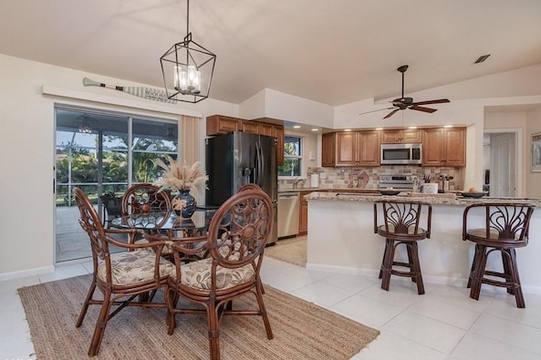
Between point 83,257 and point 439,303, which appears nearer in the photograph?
point 439,303

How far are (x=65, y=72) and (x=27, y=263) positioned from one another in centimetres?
226

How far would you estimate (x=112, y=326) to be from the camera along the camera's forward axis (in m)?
2.07

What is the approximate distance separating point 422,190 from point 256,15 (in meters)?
3.16

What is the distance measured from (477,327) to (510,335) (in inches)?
7.4

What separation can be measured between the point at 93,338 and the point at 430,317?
8.11 ft

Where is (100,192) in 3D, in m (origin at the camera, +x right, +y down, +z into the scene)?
(-2.35, 0.18, 3.82)

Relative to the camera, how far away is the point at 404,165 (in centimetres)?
595

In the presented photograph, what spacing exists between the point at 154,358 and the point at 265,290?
1261mm

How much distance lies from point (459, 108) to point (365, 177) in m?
2.10

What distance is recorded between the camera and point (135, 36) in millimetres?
2914

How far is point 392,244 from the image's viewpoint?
9.31 feet

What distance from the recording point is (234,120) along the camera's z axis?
4479 millimetres

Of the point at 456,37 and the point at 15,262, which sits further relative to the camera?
the point at 456,37

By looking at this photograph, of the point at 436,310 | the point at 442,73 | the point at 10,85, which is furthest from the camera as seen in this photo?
the point at 442,73

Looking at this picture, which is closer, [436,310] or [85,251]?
[436,310]

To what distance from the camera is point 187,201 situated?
2.42 m

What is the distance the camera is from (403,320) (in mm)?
2256

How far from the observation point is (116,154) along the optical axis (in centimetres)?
390

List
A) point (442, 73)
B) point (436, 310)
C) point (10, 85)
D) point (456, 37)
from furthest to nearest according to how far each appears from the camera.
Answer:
1. point (442, 73)
2. point (456, 37)
3. point (10, 85)
4. point (436, 310)

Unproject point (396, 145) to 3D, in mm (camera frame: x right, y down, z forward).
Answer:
(2523, -696, 5716)

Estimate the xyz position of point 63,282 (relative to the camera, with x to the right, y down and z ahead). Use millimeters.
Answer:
(-2179, 1084, 2891)

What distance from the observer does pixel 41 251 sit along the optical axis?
3188 mm
